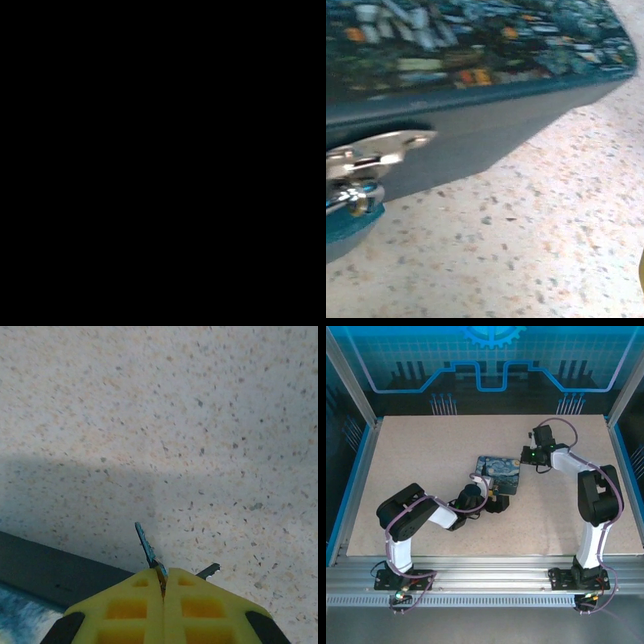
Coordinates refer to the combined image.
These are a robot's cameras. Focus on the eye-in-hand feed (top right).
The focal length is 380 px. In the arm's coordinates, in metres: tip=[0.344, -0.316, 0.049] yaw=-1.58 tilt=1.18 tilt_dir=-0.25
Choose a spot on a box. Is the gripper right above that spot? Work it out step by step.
Box: pixel (388, 29)
Spot straight below the gripper: (402, 284)
Gap right in the image ≈ -0.037 m
Gap up in the image ≈ 0.022 m
Image right, in the arm's axes = (cos(yaw), sin(yaw)) = (cos(-1.58), sin(-1.58)) = (-0.009, -1.000)
Image up, in the arm's axes = (-sin(yaw), cos(yaw)) = (1.000, -0.009)
Move = gap right × image right + gap up × image up = -0.037 × (-0.009, -1.000) + 0.022 × (1.000, -0.009) = (0.022, 0.037) m
New position = tip + move = (0.344, -0.316) + (0.022, 0.037) = (0.366, -0.279) m
Length of the move = √(0.022² + 0.037²) = 0.043 m
Lined up (within 0.02 m)? 0.043 ≥ 0.02, so no
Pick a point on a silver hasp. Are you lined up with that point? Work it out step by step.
Silver hasp: pixel (365, 157)
Spot straight below the gripper: (402, 284)
Gap right in the image ≈ -0.033 m
Gap up in the image ≈ 0.006 m
Image right, in the arm's axes = (cos(yaw), sin(yaw)) = (cos(-1.58), sin(-1.58)) = (-0.009, -1.000)
Image up, in the arm's axes = (-sin(yaw), cos(yaw)) = (1.000, -0.009)
Move = gap right × image right + gap up × image up = -0.033 × (-0.009, -1.000) + 0.006 × (1.000, -0.009) = (0.006, 0.033) m
New position = tip + move = (0.344, -0.316) + (0.006, 0.033) = (0.350, -0.283) m
Length of the move = √(0.006² + 0.033²) = 0.034 m
Lined up (within 0.02 m)? 0.034 ≥ 0.02, so no
